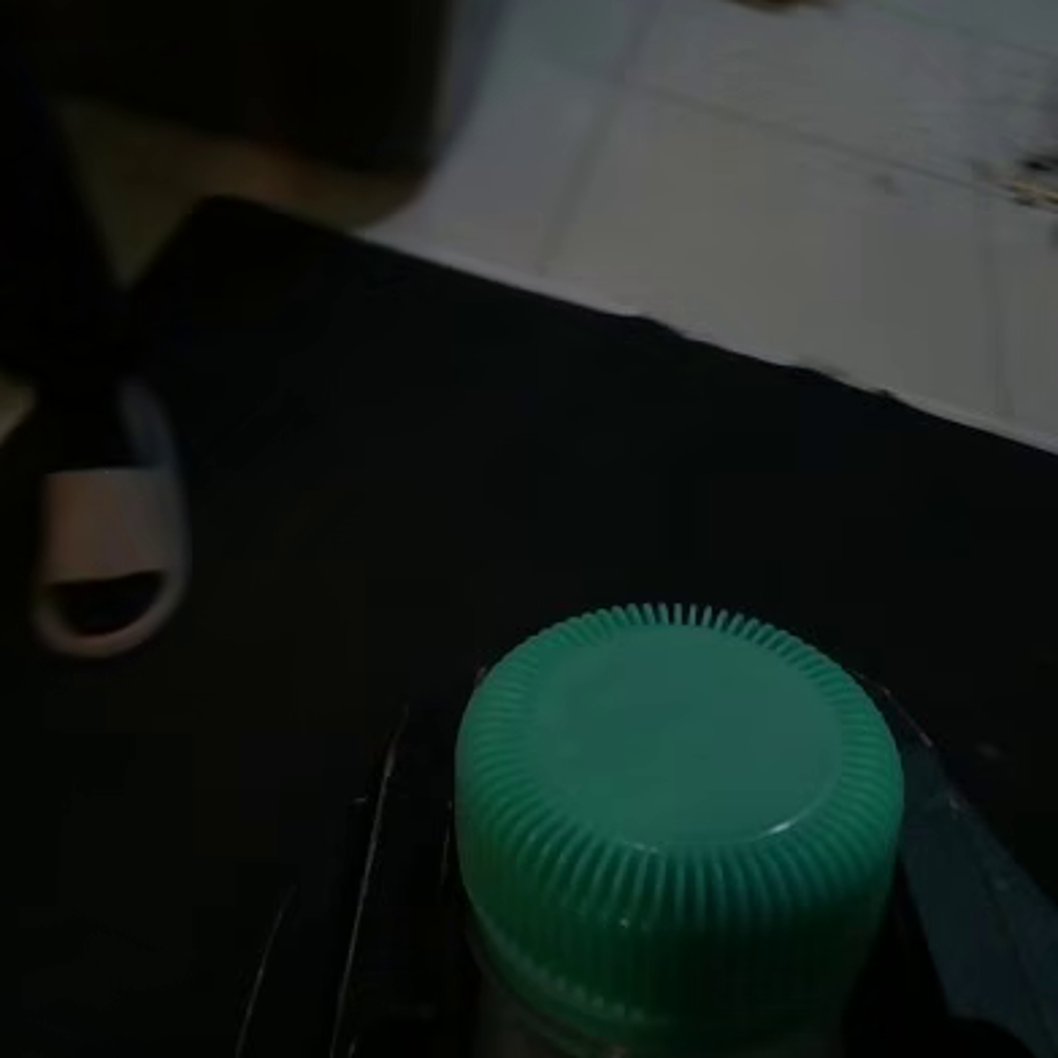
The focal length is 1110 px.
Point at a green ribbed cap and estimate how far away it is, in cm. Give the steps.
Location: (680, 794)
Edge pixels: (461, 836), (897, 836)
Size in the image = 897 − 461 = 436 px
Real size ≈ 2.7 cm
Depth = focal length × real size / size in the image = 1110 × 2.7 / 436 = 6.9 cm
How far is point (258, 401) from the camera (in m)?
1.031
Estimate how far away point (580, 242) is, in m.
1.288
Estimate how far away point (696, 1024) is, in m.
0.064
